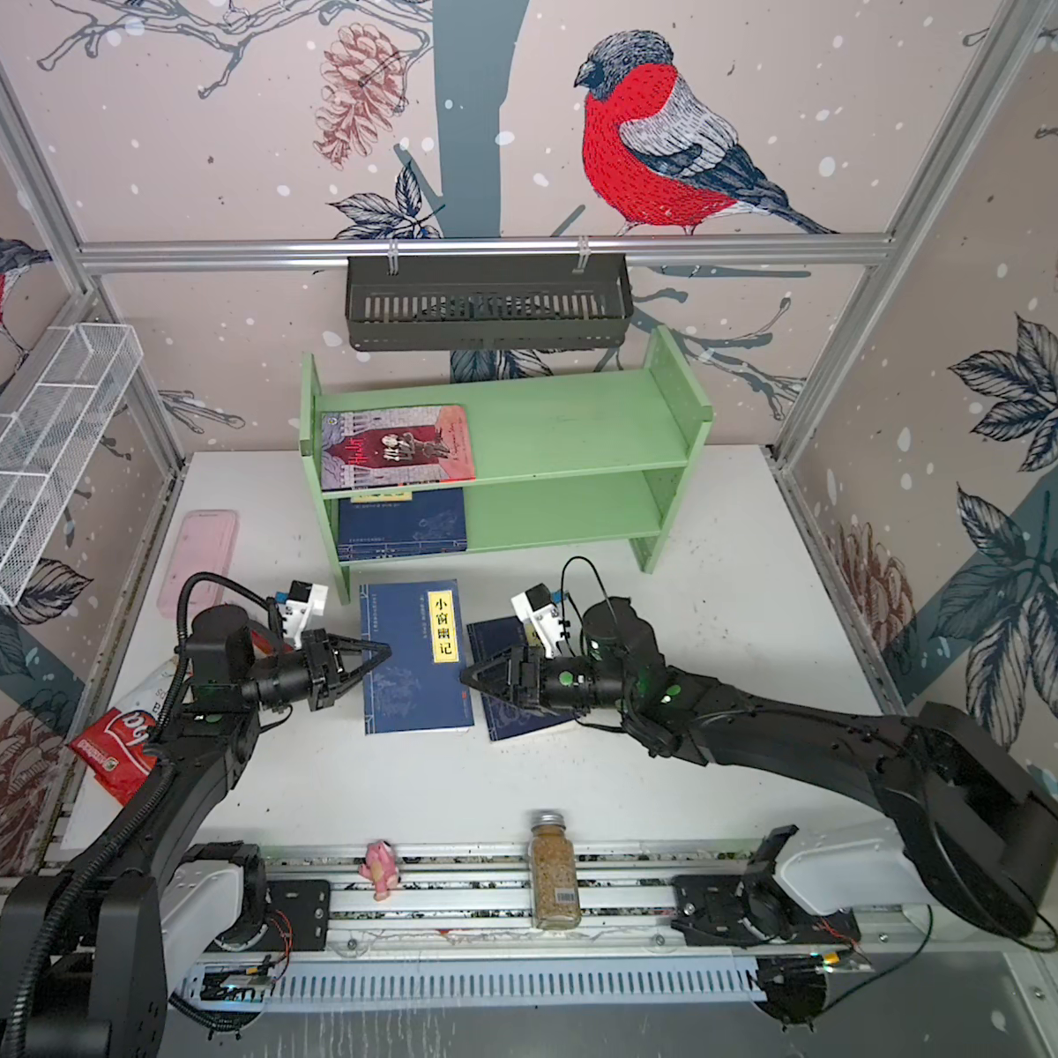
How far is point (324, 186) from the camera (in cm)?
89.8
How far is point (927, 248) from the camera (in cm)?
91.2
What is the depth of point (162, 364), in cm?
111.1
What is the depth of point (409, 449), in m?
0.848
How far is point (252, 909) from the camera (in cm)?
66.8
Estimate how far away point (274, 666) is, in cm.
71.0
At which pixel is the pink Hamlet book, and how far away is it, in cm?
(364, 447), 84.2 cm
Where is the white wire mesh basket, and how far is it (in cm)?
(19, 478), 77.6 cm
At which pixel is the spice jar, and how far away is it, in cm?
(554, 875), 72.7 cm
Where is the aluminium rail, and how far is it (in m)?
(452, 905), 0.764 m
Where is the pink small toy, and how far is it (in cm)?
(381, 867), 75.9 cm
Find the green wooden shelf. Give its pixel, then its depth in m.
(580, 456), 0.861 m
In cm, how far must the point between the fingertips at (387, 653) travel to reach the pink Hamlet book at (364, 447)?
26.7
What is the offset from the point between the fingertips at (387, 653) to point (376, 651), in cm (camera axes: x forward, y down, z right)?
-1.0, -0.5, -1.2
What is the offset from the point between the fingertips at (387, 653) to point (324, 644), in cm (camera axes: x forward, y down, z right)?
-5.2, -2.3, -6.7
